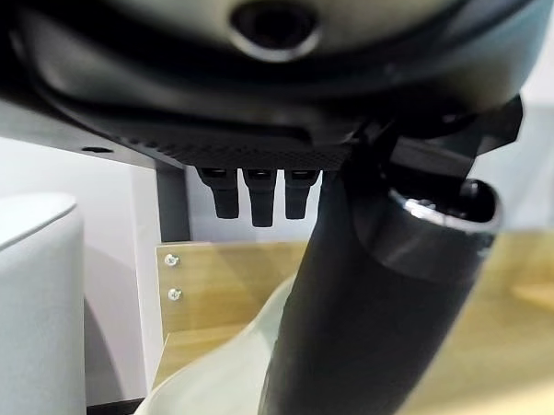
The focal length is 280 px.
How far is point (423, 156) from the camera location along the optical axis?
2.41 inches

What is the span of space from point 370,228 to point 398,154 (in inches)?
0.69

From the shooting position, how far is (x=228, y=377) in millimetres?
175

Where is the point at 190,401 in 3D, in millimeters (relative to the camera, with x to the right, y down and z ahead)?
(-51, 115, 161)

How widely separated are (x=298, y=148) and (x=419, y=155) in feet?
0.090

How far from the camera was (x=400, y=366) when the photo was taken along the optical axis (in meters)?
0.074

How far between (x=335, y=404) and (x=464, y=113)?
89mm

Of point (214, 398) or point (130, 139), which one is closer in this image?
point (130, 139)

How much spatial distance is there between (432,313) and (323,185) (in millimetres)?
43

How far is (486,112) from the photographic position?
58 mm

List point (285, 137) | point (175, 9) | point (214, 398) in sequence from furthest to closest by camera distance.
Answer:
point (214, 398) > point (285, 137) > point (175, 9)

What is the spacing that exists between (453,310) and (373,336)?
0.067ft

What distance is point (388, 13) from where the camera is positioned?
0.042 m

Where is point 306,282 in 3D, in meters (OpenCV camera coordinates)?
(0.009, 0.022, 0.079)

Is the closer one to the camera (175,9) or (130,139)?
(175,9)

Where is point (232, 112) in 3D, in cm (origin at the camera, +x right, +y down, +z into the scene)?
(-0.9, -1.9, 5.7)

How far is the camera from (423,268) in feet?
0.195

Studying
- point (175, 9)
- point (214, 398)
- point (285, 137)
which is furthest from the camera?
point (214, 398)

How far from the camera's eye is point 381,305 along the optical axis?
6.5cm

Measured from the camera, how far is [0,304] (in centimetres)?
30.9

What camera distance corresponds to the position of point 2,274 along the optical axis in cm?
31.4

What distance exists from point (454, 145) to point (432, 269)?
0.027 meters

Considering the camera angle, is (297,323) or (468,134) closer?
(468,134)
